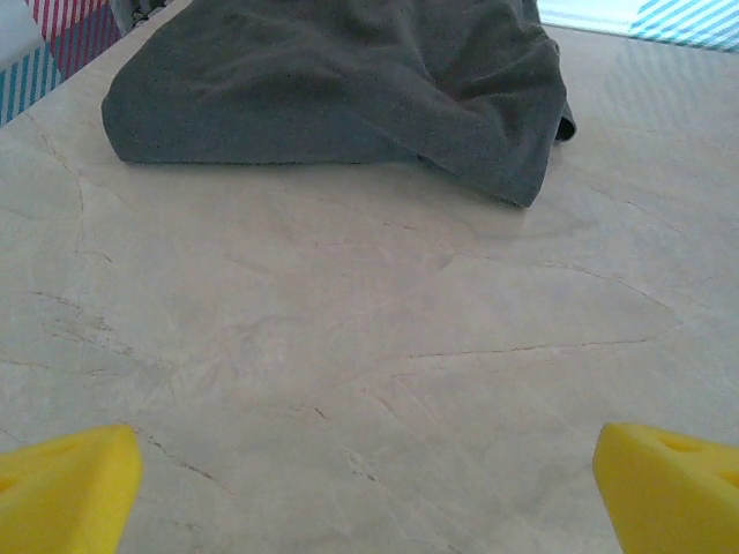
Input: where's the dark cloth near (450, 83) from the tool tip, lateral vertical and depth
No need to be exact. Tell me briefly.
Output: 4 cm right, 6 cm up and 18 cm forward.
